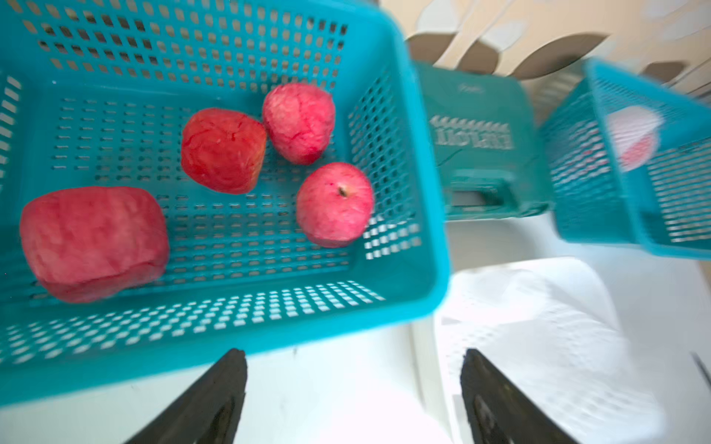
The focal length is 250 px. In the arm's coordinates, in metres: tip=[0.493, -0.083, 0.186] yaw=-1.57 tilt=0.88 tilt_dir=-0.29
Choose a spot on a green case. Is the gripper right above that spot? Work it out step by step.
Green case: pixel (490, 156)
Spot straight below the gripper: (321, 346)
Gap right in the picture ≈ 0.209 m
Gap up in the picture ≈ 0.192 m
Picture right, in the arm's axes = (cos(yaw), sin(yaw)) = (cos(-1.57), sin(-1.57)) = (0.001, -1.000)
Picture up, in the arm's axes = (-sin(yaw), cos(yaw)) = (1.000, 0.001)
Move = gap right · picture right + gap up · picture up = 0.209 · (0.001, -1.000) + 0.192 · (1.000, 0.001) = (0.192, -0.209) m
Goal = tip + move = (0.493, -0.083) + (0.192, -0.209) = (0.685, -0.292) m
Length of the move = √(0.192² + (-0.209)²) = 0.284 m
Lined up (within 0.02 m)? 0.284 ≥ 0.02, so no
